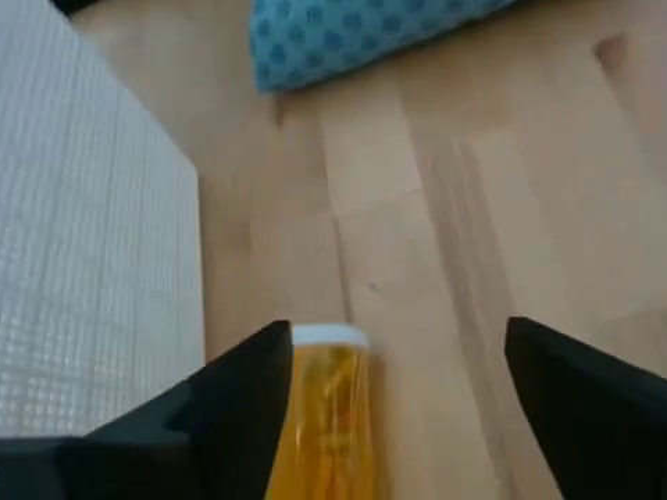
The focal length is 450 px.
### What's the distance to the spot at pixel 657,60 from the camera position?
19.4cm.

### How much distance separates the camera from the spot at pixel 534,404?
9.1cm.

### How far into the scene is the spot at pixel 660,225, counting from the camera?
16.7cm.

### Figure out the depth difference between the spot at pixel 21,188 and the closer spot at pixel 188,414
8.5cm.

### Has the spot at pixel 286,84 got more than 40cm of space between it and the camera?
No.

